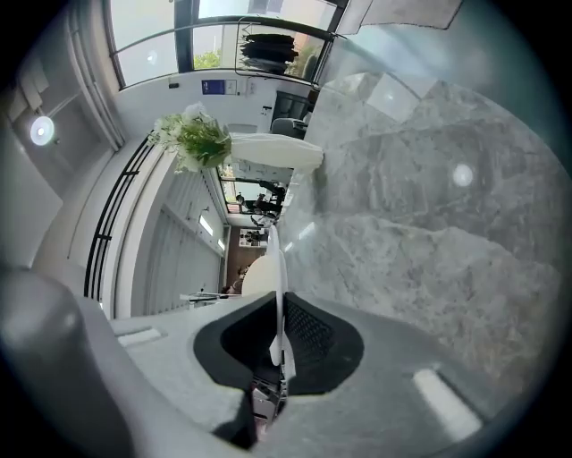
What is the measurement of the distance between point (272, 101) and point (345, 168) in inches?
115.77

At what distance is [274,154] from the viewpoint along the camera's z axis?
0.283 metres

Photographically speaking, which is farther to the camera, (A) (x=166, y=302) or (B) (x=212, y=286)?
(B) (x=212, y=286)

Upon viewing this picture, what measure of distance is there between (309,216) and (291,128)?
1297 mm

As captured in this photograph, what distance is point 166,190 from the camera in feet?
5.711

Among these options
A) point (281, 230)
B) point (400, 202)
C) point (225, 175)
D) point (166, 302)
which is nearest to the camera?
point (400, 202)

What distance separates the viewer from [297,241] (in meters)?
0.446

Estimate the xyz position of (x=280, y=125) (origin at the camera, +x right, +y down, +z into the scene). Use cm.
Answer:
(-3.2, -106.2, 122.2)

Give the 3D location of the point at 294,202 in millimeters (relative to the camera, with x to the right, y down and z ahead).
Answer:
(42, -94, 506)

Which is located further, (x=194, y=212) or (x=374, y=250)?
(x=194, y=212)

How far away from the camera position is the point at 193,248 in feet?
11.183

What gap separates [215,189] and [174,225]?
8.040 ft

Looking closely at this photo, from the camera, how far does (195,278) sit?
11.482 ft

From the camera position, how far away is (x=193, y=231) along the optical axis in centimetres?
301.3

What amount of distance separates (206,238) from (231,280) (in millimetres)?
1749

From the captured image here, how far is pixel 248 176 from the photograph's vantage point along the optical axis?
11.273ft

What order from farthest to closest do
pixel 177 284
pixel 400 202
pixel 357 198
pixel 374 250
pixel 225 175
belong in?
pixel 225 175
pixel 177 284
pixel 357 198
pixel 374 250
pixel 400 202

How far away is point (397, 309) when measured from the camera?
10.2 centimetres

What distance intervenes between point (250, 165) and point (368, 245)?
135.18 inches

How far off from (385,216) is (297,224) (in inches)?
13.02

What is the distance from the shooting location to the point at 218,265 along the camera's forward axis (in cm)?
474.1

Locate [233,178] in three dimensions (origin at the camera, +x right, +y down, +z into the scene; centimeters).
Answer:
(-171.3, -169.0, 438.1)

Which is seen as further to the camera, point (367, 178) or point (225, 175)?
point (225, 175)
